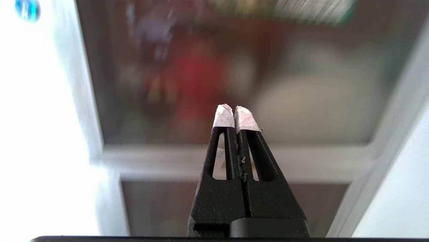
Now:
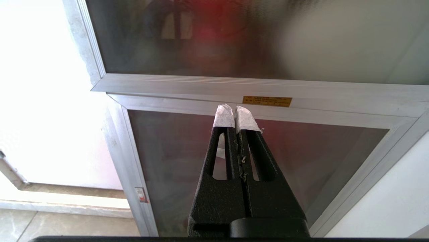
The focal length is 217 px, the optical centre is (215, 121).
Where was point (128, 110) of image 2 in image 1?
[121, 182]
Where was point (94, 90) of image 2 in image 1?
[91, 164]
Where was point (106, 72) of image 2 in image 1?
[104, 145]
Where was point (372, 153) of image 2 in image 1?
[343, 205]
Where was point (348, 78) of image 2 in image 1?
[308, 143]
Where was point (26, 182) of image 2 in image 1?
out of view
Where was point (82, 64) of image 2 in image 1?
[83, 143]
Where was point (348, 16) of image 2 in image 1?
[298, 99]
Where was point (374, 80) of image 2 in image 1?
[329, 143]
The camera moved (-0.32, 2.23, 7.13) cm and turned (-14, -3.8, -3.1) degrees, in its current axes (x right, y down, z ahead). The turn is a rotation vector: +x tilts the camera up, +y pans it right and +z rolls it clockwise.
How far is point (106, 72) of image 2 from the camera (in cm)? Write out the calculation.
Same point in image 1: (104, 145)
Lens distortion: small
Without the rotation = (104, 145) rotated by (14, 3.8, 3.1) degrees = (121, 86)
Shift in x = 121 - 106 = 15 px
Pixels from centre = 121 - 215 = -94 px
Depth = (focal length * move right - pixels from centre * move ahead) / shift = (217 * (-0.32) - (-94) * 7.13) / 15 = (-69.44 - (-670.22)) / 15 = 600.78 / 15 = 40.1 cm
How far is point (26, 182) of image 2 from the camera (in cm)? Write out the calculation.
Same point in image 1: out of view, so can't triangulate
Depth ~ 105.8 cm
